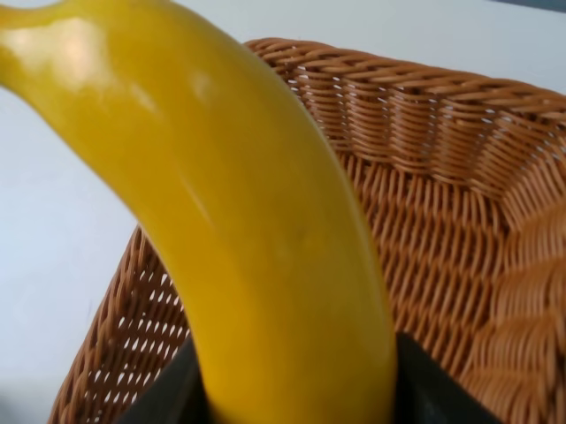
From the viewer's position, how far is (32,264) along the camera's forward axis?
0.338m

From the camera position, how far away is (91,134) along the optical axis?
7.9cm

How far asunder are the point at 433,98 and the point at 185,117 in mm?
190

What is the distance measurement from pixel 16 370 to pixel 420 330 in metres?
0.236

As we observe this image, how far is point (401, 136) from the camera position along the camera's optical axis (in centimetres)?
26.5

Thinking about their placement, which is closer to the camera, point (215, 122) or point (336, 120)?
point (215, 122)

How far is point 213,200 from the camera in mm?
77

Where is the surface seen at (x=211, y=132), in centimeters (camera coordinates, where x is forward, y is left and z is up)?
(7.6, 1.0, 1.2)

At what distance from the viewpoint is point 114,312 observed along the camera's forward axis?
24.5 centimetres

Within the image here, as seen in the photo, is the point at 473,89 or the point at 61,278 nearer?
the point at 473,89

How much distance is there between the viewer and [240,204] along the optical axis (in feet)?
0.253

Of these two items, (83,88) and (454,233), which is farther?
(454,233)

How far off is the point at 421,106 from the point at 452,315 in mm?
99

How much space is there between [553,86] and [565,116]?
0.249ft

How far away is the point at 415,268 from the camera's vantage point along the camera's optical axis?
263mm

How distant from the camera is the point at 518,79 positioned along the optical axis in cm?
28.6

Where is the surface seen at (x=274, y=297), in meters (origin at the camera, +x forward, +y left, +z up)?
(0.080, 0.001, -0.012)

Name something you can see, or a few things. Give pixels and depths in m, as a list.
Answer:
- banana (239,203): 0.077 m
